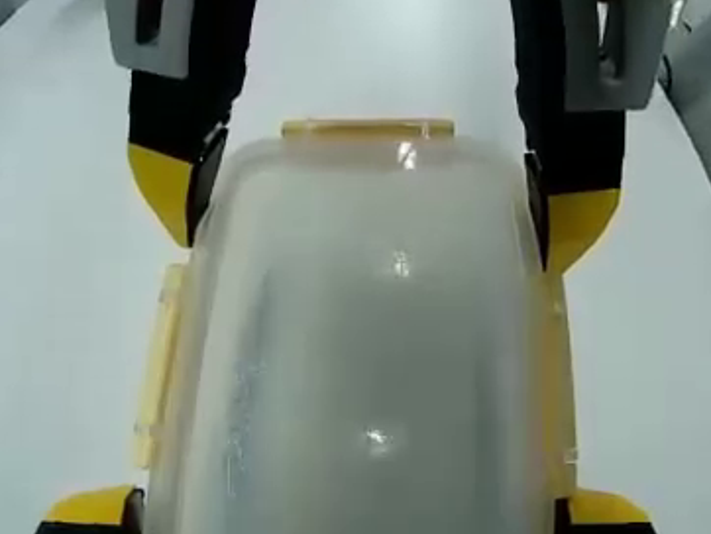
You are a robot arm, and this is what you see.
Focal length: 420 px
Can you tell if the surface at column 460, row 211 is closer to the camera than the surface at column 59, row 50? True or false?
True.
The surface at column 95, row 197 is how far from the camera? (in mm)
About 245 mm.
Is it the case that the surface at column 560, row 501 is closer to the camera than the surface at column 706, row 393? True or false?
True.
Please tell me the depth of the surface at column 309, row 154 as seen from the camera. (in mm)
About 192 mm.
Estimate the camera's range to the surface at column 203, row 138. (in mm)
About 101 mm.
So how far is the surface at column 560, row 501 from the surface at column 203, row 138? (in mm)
About 132 mm.
